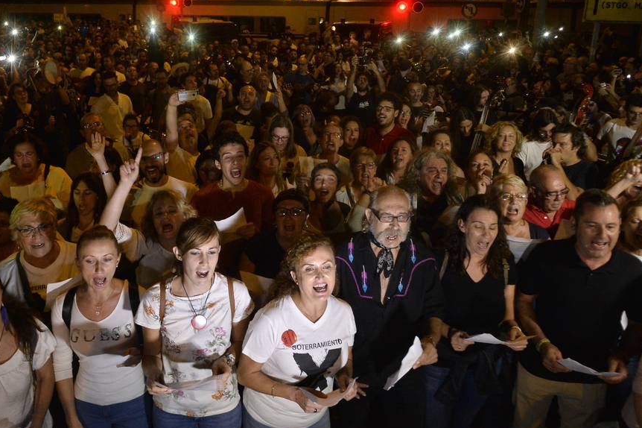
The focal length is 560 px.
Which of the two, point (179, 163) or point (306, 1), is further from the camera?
point (306, 1)

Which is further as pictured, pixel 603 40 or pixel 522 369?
pixel 603 40

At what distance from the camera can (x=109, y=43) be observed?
18.2m

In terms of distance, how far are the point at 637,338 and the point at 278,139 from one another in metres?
3.35

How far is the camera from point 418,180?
4.75m

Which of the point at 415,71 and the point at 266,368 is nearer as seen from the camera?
the point at 266,368

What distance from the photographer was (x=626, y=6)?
1189 cm

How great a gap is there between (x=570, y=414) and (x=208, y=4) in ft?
124

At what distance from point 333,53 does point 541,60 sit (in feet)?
17.8

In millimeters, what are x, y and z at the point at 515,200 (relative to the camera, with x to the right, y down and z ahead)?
(1276, -100, 3808)

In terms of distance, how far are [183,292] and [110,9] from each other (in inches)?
1634

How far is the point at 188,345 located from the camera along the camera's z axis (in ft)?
9.54

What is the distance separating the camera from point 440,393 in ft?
11.1

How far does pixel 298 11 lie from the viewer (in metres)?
36.6

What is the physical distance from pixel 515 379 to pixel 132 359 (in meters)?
2.45

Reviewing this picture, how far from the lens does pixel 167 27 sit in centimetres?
2772

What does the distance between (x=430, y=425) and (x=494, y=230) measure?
47.4 inches

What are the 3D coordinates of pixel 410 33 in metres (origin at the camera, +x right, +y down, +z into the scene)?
(4.43, -8.98, 27.36)

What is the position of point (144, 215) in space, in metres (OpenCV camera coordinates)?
(-1.38, 0.01, 4.25)

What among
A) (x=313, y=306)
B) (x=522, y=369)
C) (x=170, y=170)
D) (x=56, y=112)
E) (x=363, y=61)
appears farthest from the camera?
(x=363, y=61)

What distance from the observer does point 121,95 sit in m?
7.76

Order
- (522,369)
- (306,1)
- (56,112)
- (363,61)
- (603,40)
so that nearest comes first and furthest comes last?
1. (522,369)
2. (56,112)
3. (363,61)
4. (603,40)
5. (306,1)

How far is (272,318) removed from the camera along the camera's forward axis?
2.79 metres
